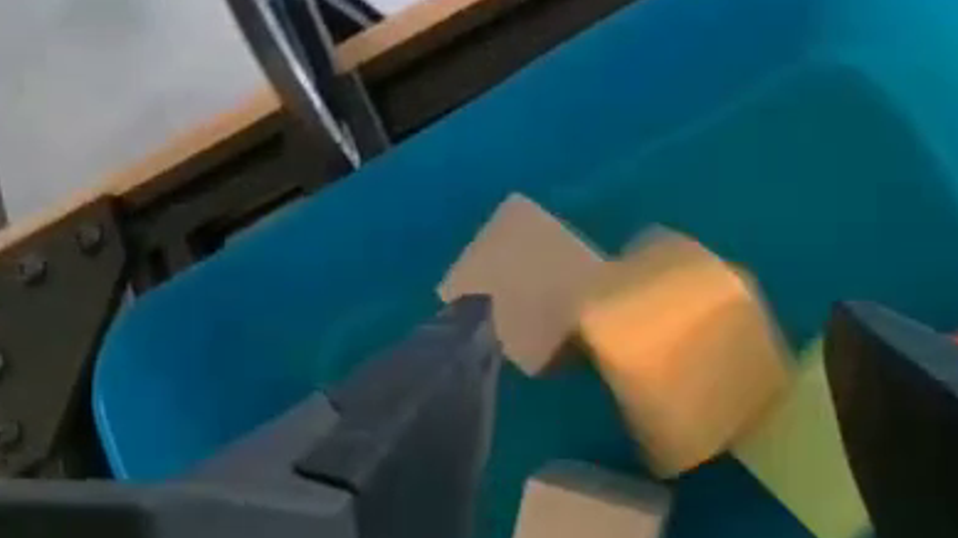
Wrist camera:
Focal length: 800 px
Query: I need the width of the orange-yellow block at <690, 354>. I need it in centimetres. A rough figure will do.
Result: about 3 centimetres
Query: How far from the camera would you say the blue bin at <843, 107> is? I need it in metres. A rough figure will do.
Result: about 0.19 metres
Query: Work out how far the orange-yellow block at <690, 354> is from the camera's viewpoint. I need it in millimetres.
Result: about 156 millimetres
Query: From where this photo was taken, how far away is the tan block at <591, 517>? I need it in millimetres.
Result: about 161 millimetres
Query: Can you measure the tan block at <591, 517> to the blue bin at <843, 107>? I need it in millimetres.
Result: about 110 millimetres
